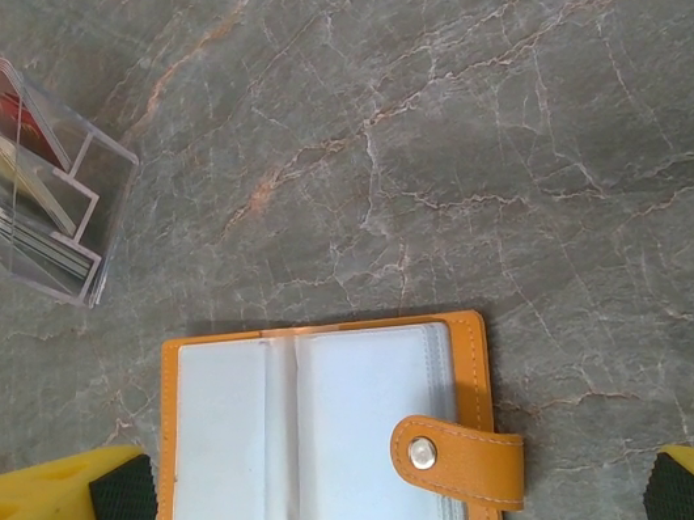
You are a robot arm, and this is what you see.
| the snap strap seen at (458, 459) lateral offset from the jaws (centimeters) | 1.8 to the right |
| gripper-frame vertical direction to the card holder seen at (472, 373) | down |
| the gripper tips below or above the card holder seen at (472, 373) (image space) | below |
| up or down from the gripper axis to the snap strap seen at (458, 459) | down |
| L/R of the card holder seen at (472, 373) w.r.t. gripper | right |
